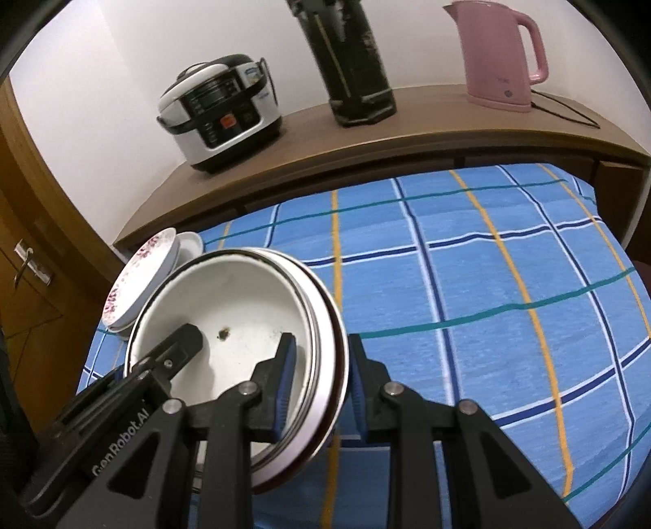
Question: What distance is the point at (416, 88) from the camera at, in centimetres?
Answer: 47.1 cm.

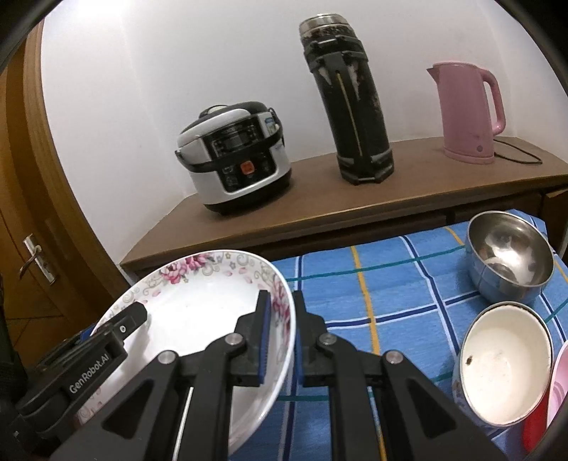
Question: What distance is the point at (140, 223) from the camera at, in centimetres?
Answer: 54.0 cm.

